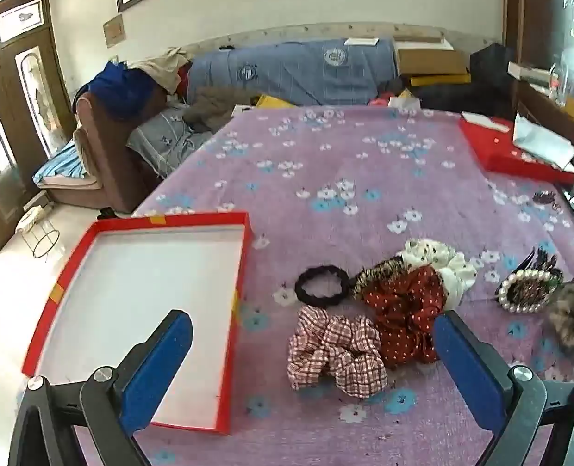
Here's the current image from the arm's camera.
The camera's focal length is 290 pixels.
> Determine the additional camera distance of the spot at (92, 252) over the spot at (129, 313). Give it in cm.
~8.0 cm
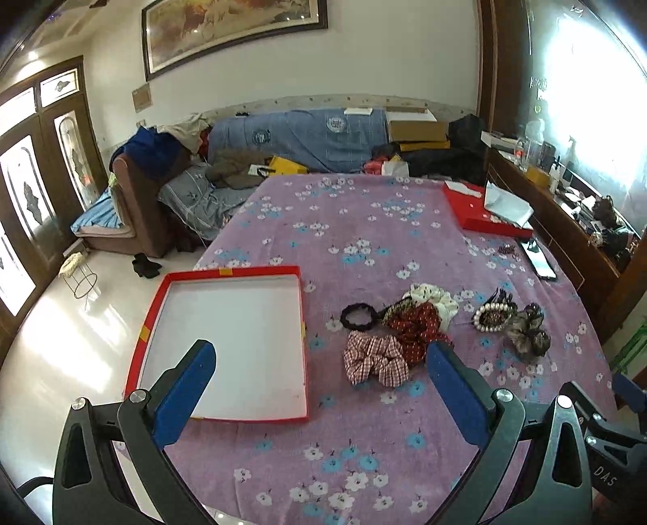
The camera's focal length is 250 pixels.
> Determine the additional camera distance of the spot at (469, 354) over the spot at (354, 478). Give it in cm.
~11.6 cm
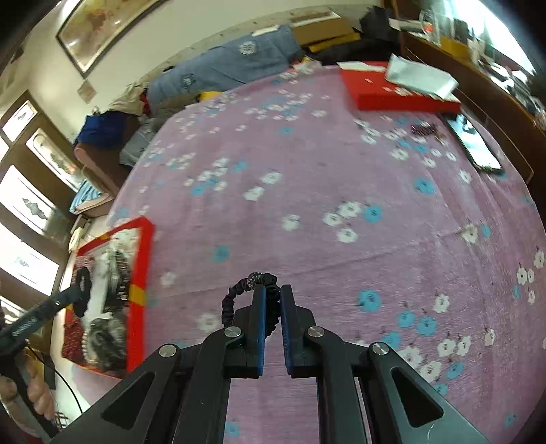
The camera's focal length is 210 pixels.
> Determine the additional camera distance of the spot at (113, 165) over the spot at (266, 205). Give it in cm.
~112.1 cm
